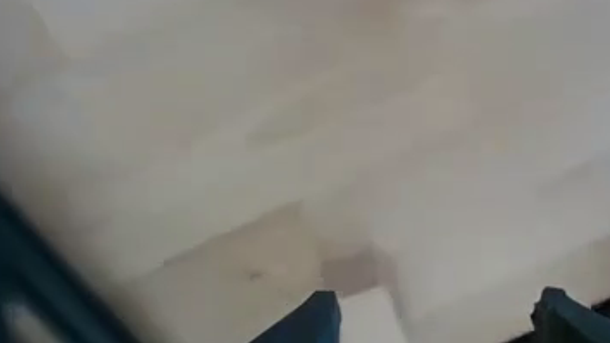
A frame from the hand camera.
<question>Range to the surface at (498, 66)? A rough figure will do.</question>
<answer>approx. 10in</answer>
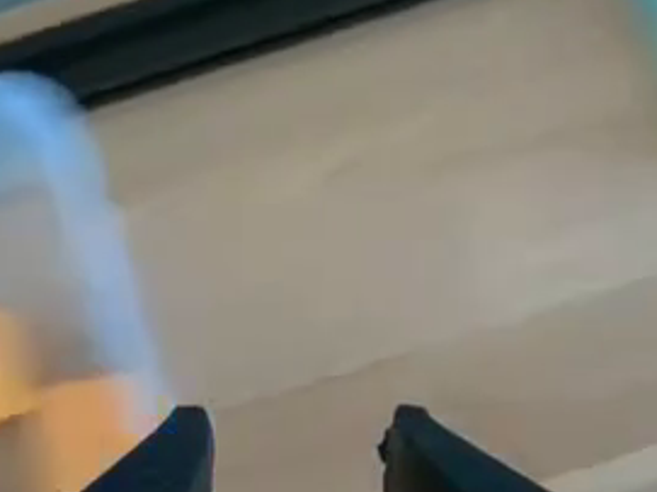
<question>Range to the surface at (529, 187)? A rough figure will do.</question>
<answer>approx. 10in</answer>
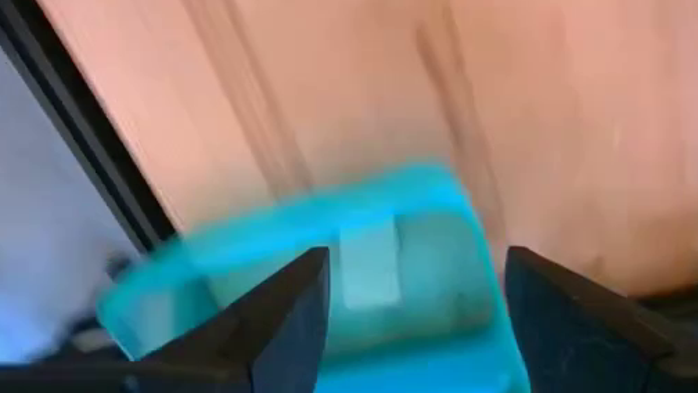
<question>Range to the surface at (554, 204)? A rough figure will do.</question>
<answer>approx. 10in</answer>
